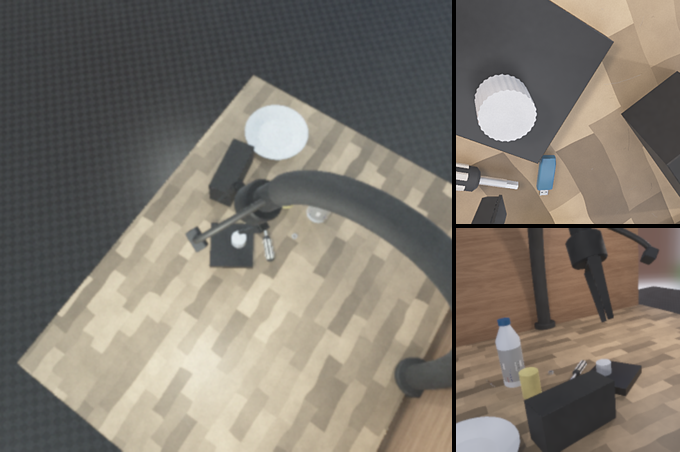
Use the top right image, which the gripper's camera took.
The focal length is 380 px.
<question>In this image, is the plug less than 8.3cm from the tips of the fingers?
(a) No (b) Yes</question>
<answer>a</answer>
<question>With respect to the gripper, is the cap located on the left or on the right?
(a) left (b) right</question>
<answer>a</answer>
<question>please estimate depth for the cap
(a) 24cm (b) 12cm</question>
<answer>a</answer>
